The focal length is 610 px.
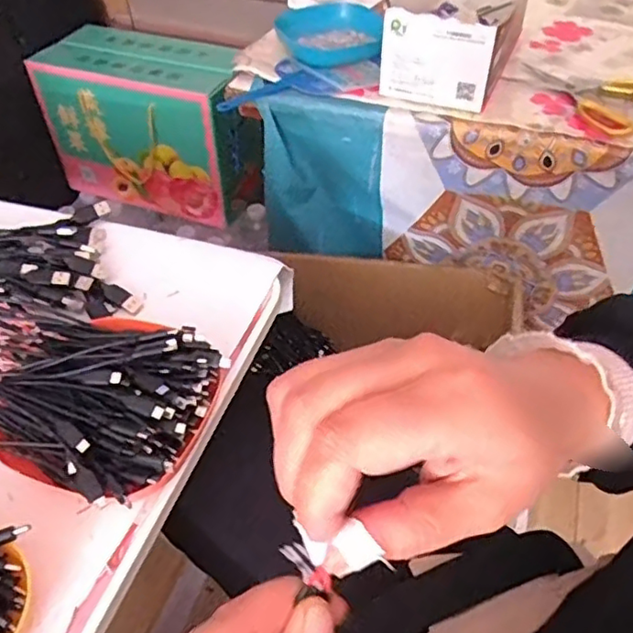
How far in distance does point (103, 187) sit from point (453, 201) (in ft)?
2.106

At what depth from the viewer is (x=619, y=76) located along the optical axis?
72.4 centimetres

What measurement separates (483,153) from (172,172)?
51.0 cm

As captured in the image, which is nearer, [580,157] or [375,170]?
[580,157]

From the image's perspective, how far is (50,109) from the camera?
3.230 feet

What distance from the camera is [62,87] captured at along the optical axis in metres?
0.934

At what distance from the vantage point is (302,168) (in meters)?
0.789

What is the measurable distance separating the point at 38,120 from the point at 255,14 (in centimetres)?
39.7

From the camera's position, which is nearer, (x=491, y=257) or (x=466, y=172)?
(x=466, y=172)

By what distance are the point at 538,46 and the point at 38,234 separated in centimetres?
64.2

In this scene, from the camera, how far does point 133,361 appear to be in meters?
0.398

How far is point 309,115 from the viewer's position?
71.7cm

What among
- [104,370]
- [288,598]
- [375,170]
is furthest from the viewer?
[375,170]

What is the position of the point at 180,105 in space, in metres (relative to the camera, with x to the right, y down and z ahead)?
(-0.195, -0.301, 0.878)

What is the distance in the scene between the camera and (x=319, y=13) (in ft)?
2.670

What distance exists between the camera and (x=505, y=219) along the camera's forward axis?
735 mm

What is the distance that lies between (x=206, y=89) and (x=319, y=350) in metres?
0.404

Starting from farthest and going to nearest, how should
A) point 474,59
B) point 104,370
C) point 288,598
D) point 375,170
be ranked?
point 375,170
point 474,59
point 104,370
point 288,598

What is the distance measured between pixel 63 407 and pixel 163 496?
0.085 m

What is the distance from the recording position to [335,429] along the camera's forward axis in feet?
0.615

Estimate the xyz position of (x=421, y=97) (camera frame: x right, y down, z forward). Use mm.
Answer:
(118, -245, 688)

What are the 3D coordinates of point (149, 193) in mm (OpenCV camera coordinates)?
(-280, -206, 1030)

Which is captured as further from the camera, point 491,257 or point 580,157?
point 491,257
